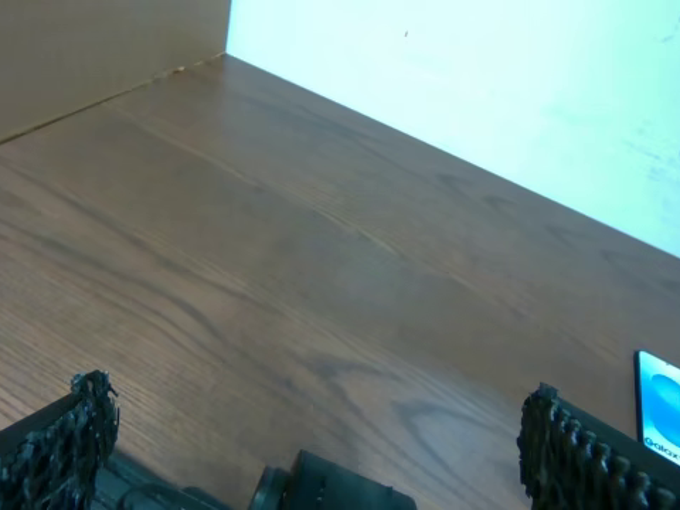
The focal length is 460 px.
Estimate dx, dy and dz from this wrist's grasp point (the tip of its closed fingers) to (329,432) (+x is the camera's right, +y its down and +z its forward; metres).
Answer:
(-0.004, 0.130, 0.328)

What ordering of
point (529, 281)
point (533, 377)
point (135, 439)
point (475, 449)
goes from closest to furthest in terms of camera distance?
point (135, 439) < point (475, 449) < point (533, 377) < point (529, 281)

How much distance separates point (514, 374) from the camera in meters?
0.530

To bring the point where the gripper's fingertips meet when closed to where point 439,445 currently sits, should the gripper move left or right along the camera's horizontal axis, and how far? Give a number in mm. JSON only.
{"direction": "right", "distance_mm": 101}

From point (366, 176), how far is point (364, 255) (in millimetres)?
191

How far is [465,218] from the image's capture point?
73.5 cm

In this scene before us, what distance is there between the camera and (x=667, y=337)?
2.142 feet

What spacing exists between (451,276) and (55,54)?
0.601 meters

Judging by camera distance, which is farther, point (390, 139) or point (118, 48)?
point (390, 139)

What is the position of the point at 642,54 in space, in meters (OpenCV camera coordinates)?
(0.444, -0.295, 0.694)

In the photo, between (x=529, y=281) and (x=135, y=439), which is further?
(x=529, y=281)

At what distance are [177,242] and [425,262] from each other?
1.062 ft

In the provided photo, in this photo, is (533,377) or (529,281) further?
(529,281)

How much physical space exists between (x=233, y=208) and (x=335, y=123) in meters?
0.334

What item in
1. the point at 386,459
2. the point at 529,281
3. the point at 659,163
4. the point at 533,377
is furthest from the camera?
the point at 659,163

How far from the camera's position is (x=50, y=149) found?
0.594 metres

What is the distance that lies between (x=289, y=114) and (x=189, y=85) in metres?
0.189

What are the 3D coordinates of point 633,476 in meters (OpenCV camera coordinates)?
(0.044, 0.033, 0.070)

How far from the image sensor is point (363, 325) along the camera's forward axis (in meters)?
0.524

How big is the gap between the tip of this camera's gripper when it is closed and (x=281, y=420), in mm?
348

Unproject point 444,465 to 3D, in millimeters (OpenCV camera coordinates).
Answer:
(96, 195, 430)

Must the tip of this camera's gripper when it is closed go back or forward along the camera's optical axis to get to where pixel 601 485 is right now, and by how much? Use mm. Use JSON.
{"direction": "back", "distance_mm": 17}

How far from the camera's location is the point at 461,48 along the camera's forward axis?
77.3cm

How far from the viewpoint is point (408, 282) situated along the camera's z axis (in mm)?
594

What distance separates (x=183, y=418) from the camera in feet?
1.295

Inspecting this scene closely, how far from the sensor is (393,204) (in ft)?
2.336

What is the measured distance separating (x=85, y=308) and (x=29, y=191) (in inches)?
7.75
